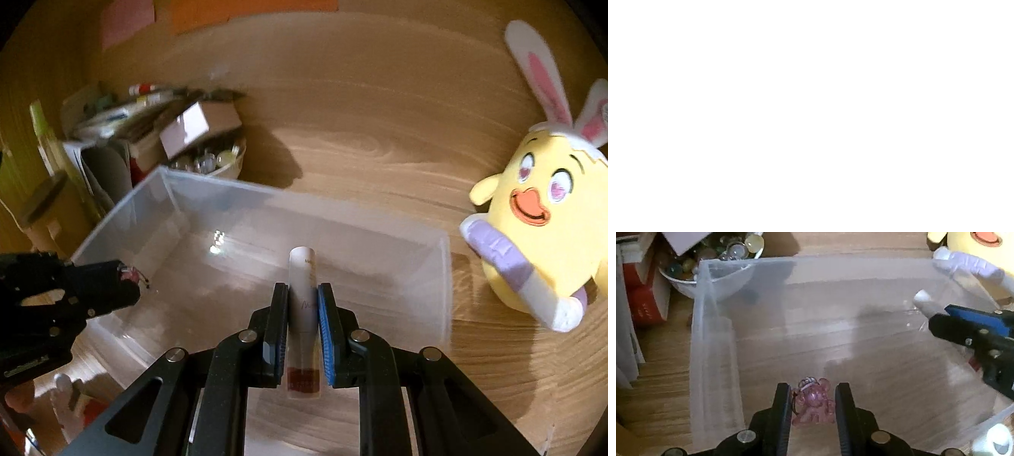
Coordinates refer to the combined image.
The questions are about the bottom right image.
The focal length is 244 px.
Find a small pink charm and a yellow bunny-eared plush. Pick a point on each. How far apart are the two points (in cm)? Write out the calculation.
Small pink charm: pixel (813, 407), depth ≈ 11.0 cm
Yellow bunny-eared plush: pixel (992, 236), depth ≈ 24.3 cm
Offset in the image plane ≈ 28.9 cm
Depth offset = 24.3 − 11.0 = 13.3 cm
Total distance = √(offset in the image plane² + depth offset²) = √(28.9² + 13.3²) = 31.8 cm
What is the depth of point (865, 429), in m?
0.082
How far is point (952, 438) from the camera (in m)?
0.176
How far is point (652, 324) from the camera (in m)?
0.210
